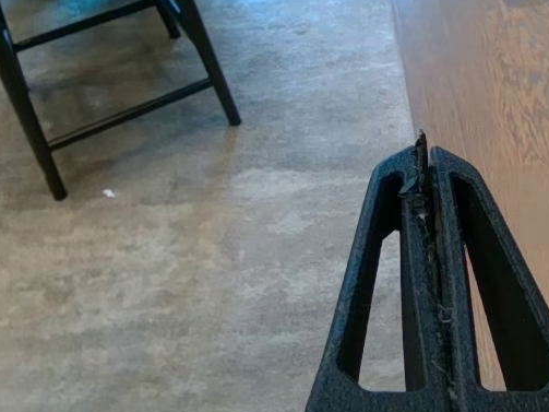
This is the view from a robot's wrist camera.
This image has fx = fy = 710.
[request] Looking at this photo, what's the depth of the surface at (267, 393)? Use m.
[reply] 1.20 metres.
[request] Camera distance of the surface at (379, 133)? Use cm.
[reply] 153 centimetres.
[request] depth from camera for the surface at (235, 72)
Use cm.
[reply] 173 centimetres.
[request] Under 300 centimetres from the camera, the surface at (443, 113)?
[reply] Yes.
